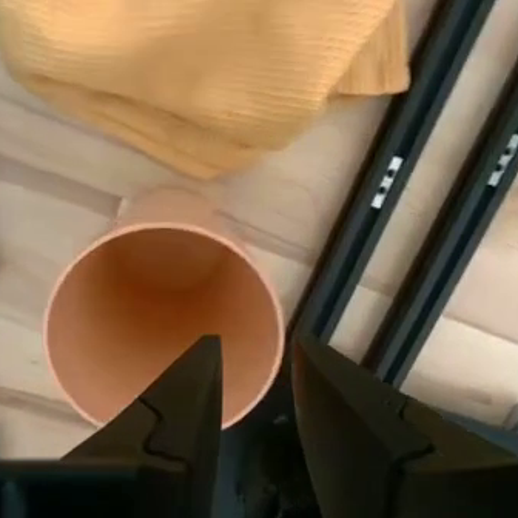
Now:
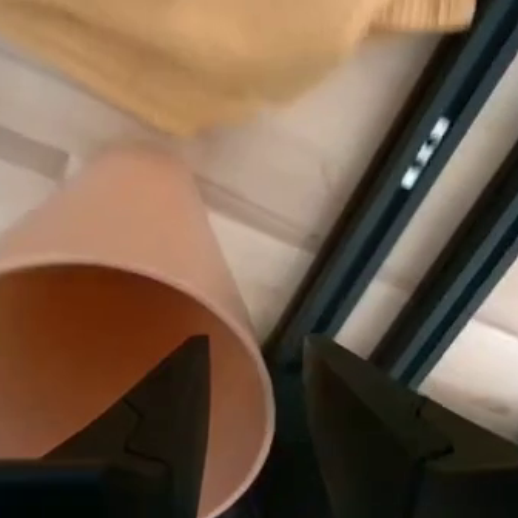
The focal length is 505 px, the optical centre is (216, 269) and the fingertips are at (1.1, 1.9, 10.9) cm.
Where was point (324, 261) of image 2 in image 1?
[319, 272]
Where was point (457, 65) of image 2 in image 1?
[402, 117]
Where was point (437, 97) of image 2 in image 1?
[390, 142]
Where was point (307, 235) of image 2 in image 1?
[305, 252]
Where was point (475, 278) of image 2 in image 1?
[439, 279]
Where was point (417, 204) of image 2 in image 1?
[385, 221]
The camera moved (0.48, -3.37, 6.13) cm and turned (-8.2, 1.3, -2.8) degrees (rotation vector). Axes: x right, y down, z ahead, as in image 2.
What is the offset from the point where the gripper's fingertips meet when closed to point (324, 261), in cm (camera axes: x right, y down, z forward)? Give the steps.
Same point in image 1: (319, 272)
Lens distortion: small
Without the rotation = (319, 272) rotated by (8.2, -1.3, 2.8) degrees = (309, 204)
Parallax in y = 204 − 261 = -57 px
Pixels from centre = 204 − 269 = -65 px
Depth = (focal length × move down − pixels from centre × move ahead) / parallax = (505 × (-3.37) − (-65) × 6.13) / (-57) = (-1701.85 − (-398.45)) / (-57) = -1303.4 / (-57) = 22.9 cm
Right of the camera = (x − centre x) × depth / focal length = (324 − 216) × 22.9 / 505 = 4.9 cm
Down from the camera = (y − centre y) × depth / focal length = (261 − 269) × 22.9 / 505 = -0.4 cm
Offset = (right, down, depth) − fingertips = (4.9, -0.4, 22.9) − (1.1, 1.9, 10.9) = (3.8, -2.3, 12.0) cm
Between the fingers? no
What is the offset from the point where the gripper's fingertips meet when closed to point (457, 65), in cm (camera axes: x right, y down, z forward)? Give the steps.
Same point in image 1: (402, 117)
Lens distortion: small
Without the rotation = (402, 117) rotated by (8.2, -1.3, 2.8) degrees = (408, 45)
Parallax in x = 408 − 457 = -49 px
Pixels from centre = 408 − 216 = 192 px
Depth = (focal length × move right − pixels from centre × move ahead) / parallax = (505 × 0.48 − 192 × 6.13) / (-49) = (242.4 − 1176.96) / (-49) = -934.56 / (-49) = 19.1 cm
Right of the camera = (x − centre x) × depth / focal length = (457 − 216) × 19.1 / 505 = 9.1 cm
Down from the camera = (y − centre y) × depth / focal length = (65 − 269) × 19.1 / 505 = -7.7 cm
Offset = (right, down, depth) − fingertips = (9.1, -7.7, 19.1) − (1.1, 1.9, 10.9) = (8.0, -9.6, 8.2) cm
Between the fingers? no
